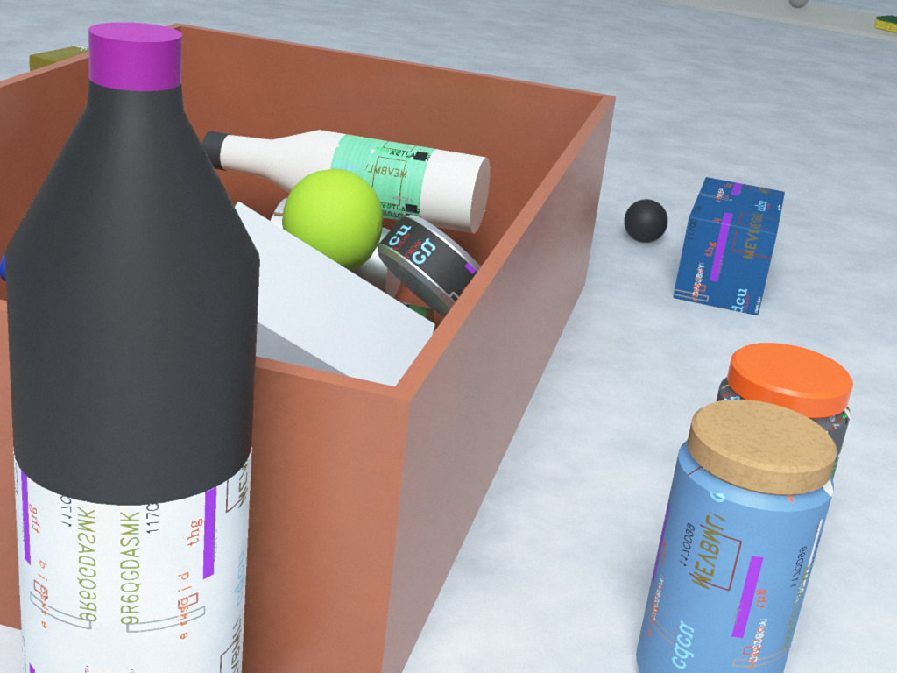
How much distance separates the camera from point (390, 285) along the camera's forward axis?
0.966 m

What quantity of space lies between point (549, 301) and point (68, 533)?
0.489 meters

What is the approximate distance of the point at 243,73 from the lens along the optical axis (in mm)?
1097

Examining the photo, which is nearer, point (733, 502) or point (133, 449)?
point (133, 449)

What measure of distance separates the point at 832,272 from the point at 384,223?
0.440 meters

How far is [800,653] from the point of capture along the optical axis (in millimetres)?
649

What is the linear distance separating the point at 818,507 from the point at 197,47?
0.752 metres

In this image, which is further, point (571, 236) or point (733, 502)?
point (571, 236)

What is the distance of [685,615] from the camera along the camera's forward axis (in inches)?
22.66

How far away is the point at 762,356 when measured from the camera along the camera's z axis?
0.667 meters

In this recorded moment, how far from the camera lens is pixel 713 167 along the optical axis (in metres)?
1.493

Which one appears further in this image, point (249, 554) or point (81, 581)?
point (249, 554)

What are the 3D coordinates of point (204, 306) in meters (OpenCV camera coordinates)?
(-0.082, -0.010, 0.413)

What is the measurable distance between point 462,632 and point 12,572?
223 mm

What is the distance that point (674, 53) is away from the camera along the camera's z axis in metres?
2.130

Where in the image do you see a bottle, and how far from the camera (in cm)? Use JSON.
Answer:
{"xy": [132, 383], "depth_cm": 41.3}

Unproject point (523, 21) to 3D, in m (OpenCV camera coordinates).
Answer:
(0.137, -0.577, 2.260)

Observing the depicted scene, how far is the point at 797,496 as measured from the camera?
21.43 inches
